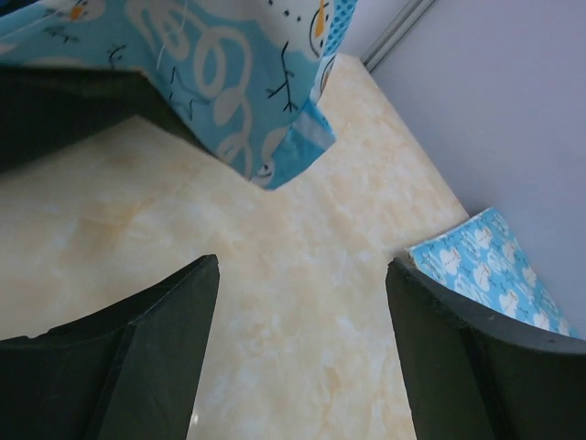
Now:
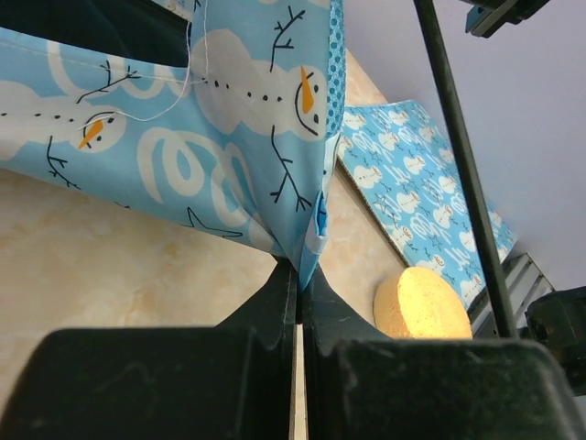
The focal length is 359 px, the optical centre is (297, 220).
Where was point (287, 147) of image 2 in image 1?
moved
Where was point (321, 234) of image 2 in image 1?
moved
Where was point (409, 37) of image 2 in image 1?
[491, 138]
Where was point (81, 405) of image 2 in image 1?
on the gripper
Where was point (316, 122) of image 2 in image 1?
moved
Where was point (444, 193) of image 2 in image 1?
hidden
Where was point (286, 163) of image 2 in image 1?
moved
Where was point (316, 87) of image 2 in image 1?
moved
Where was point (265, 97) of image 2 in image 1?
moved
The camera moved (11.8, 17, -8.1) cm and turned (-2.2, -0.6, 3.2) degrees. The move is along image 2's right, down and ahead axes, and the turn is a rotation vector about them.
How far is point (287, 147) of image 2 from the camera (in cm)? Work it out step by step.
In image 1: it moved, so can't triangulate
Estimated depth ≈ 11.0 cm
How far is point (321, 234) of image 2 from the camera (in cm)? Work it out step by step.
In image 1: it moved, so can't triangulate
Estimated depth ≈ 10.8 cm
